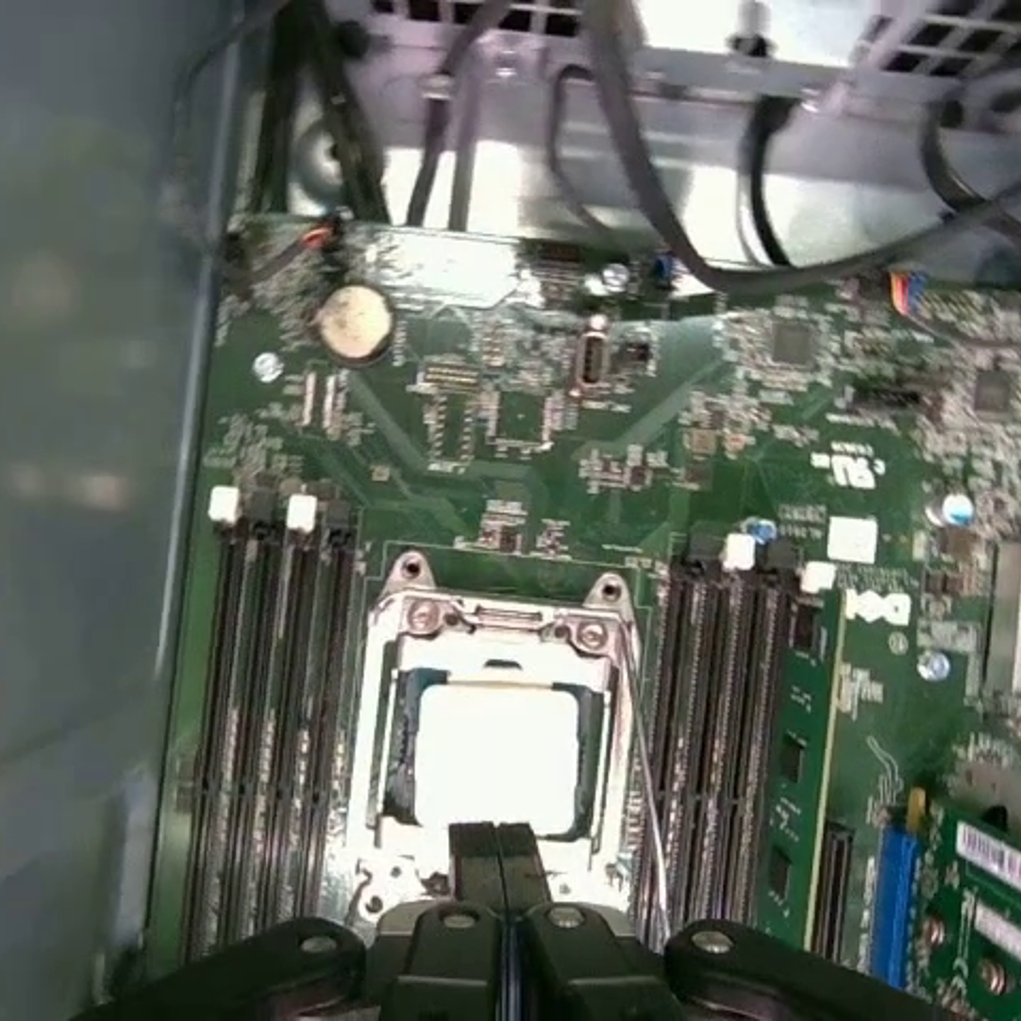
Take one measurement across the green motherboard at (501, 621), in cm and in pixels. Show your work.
Physical size ≈ 22.5 cm
Edges: (185, 591), (984, 667)
Apparent size = √((984 - 185)² + (667 - 591)²) = 803 px
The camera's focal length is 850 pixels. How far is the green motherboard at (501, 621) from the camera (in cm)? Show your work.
Distance from the camera = focal length × physical size / apparent size = 850 × 22.5 / 803 = 23.8 cm
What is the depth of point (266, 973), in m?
0.098
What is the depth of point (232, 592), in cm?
23.2
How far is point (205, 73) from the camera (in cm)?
21.3
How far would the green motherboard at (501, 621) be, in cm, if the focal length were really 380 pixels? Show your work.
Distance from the camera = focal length × physical size / apparent size = 380 × 22.5 / 803 = 10.6 cm
